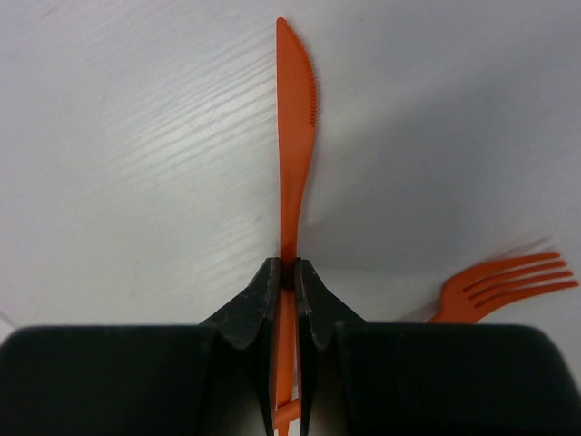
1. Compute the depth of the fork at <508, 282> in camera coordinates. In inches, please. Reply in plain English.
The estimated depth of the fork at <508, 282> from the camera is 5.6 in.
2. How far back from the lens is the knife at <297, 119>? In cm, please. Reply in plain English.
In camera coordinates, the knife at <297, 119> has a depth of 12.6 cm.
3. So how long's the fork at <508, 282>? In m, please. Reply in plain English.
The span of the fork at <508, 282> along its longest direction is 0.051 m.
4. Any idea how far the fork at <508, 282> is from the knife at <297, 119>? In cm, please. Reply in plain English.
The real-world distance between the fork at <508, 282> and the knife at <297, 119> is approximately 10.6 cm.
